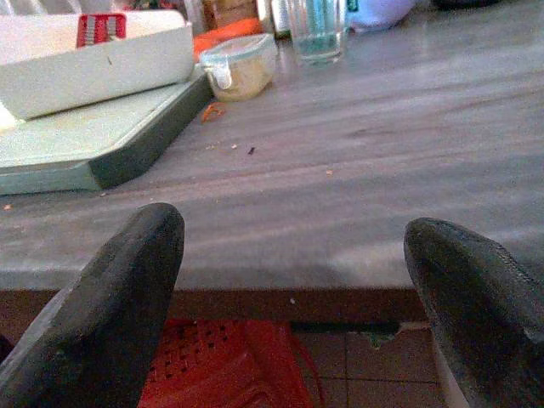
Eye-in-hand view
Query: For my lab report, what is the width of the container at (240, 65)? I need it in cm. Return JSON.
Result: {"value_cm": 7.2}
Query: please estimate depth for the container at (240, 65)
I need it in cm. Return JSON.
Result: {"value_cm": 32.6}
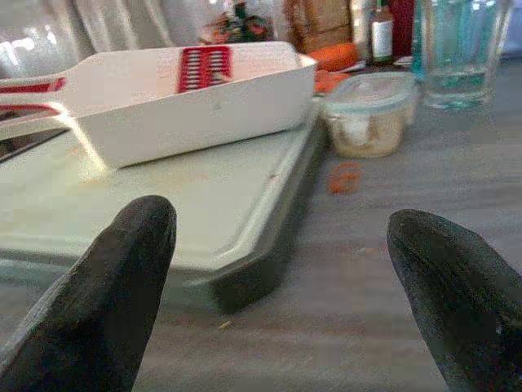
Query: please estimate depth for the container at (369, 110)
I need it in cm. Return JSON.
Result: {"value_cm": 23.0}
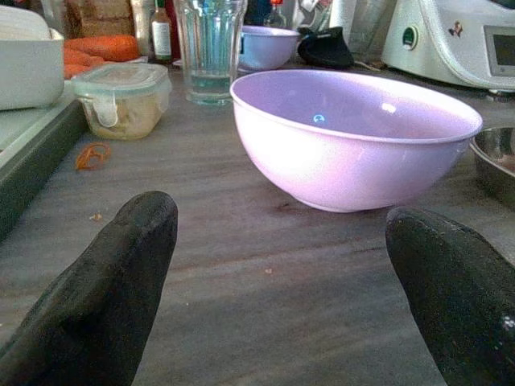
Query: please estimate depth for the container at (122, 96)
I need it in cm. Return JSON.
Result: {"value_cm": 24.4}
